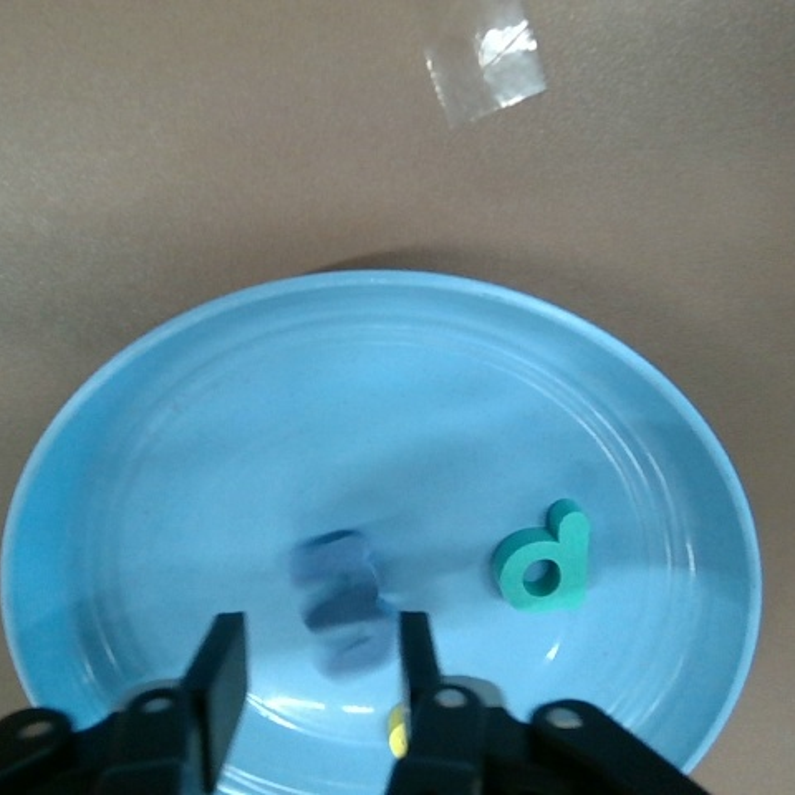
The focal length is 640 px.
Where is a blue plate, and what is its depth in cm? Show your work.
Location: (414, 413)
Opposite edges: (2, 560), (745, 502)
Size in pixels = sqrt((745 - 2)**2 + (560 - 502)**2) = 745 px
Actual size ~ 18.4 cm
Depth = focal length * actual size / size in pixels = 640 * 18.4 / 745 = 15.8 cm
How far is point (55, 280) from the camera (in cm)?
16.4
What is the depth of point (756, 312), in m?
0.16
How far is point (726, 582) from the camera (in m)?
0.16
